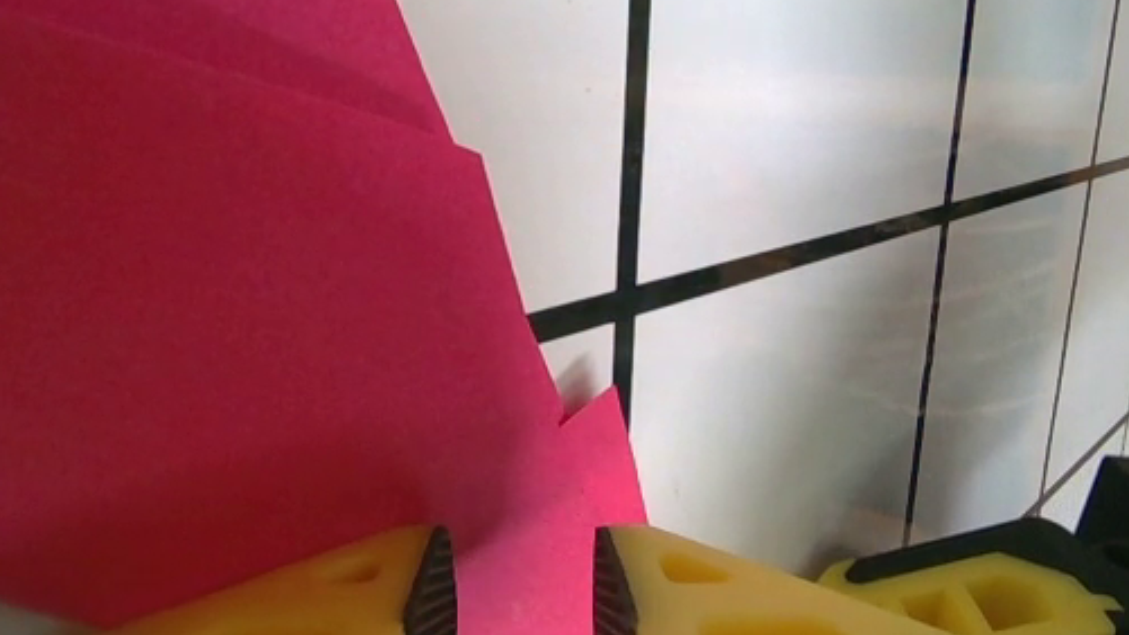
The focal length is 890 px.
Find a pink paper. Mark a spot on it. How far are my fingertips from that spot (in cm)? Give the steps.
Where the fingertips would meet: at (520, 563), depth ≈ 9.4 cm
Pink paper: at (154, 329), depth ≈ 6.7 cm
Forward = object depth - fingertip depth = 6.7 - 9.4 = -2.7 cm
Right of the fingertips ≈ -2.8 cm
Down from the fingertips ≈ -2.7 cm
Distance = sqrt(forward^2 + right^2 + down^2) = sqrt((-2.7)^2 + (-2.8)^2 + (-2.7)^2) = 4.7 cm
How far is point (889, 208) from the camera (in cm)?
16.1
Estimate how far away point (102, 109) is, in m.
0.062
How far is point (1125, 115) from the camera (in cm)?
25.9
